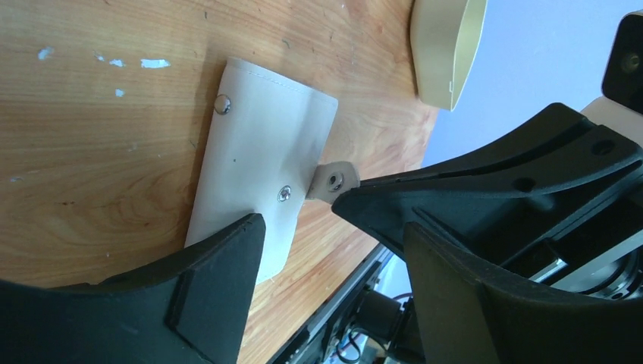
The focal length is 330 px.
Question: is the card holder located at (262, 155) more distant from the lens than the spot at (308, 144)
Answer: no

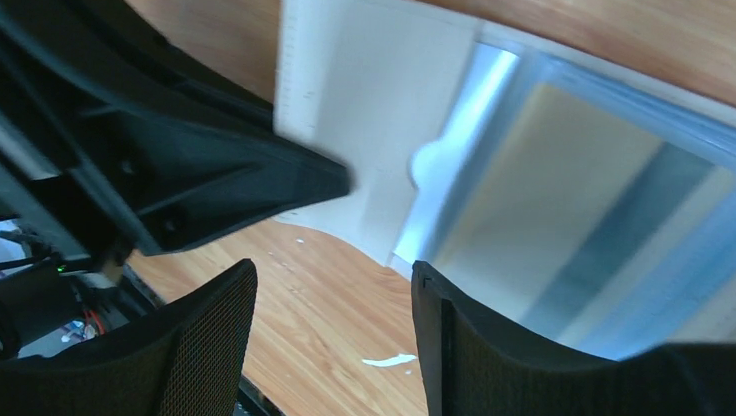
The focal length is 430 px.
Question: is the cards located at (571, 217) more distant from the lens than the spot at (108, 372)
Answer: yes

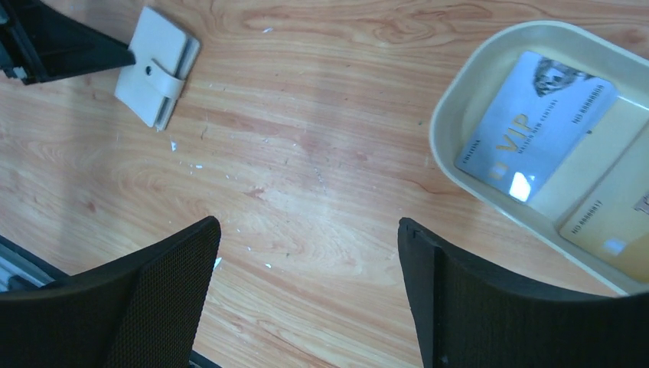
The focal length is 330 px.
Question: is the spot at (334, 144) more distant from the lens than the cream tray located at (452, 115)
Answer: yes

